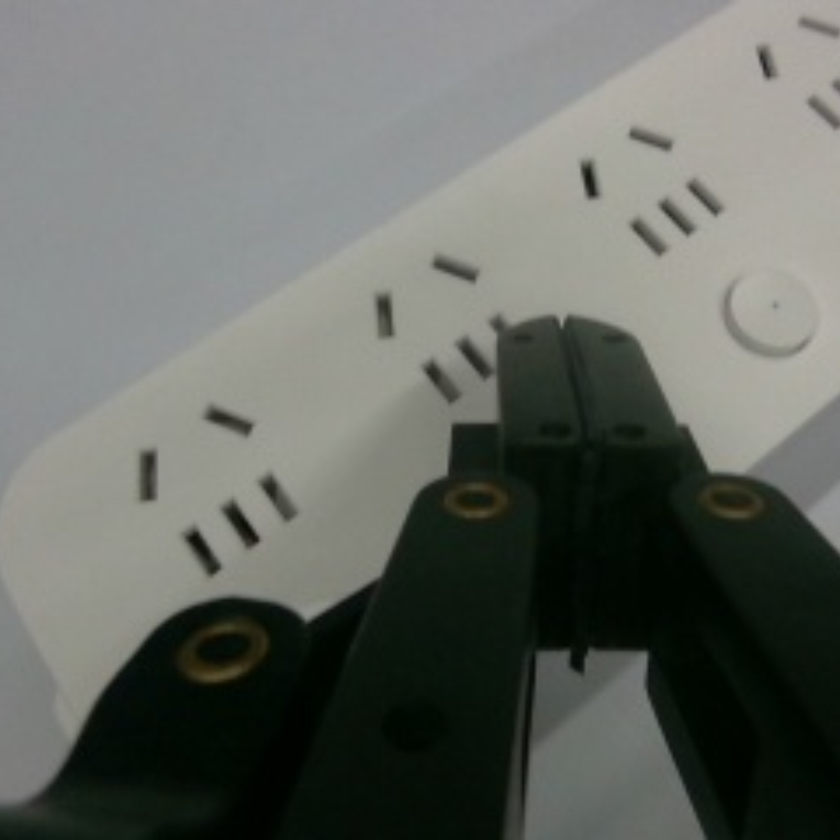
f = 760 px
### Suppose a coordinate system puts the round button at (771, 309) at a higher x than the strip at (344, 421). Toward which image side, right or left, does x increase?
right

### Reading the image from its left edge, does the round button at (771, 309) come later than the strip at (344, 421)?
yes

